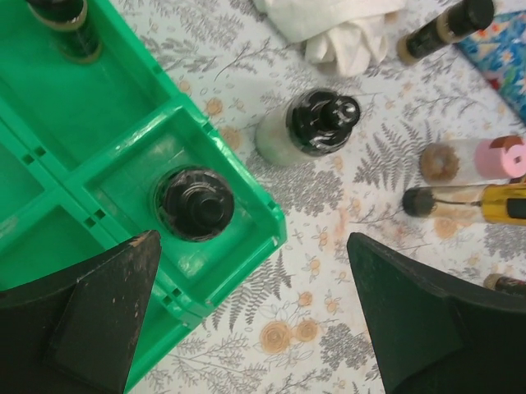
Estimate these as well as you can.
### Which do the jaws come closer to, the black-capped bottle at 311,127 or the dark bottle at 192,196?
the dark bottle

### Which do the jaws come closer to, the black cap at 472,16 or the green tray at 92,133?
the green tray

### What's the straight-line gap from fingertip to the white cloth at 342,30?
approximately 29.4cm

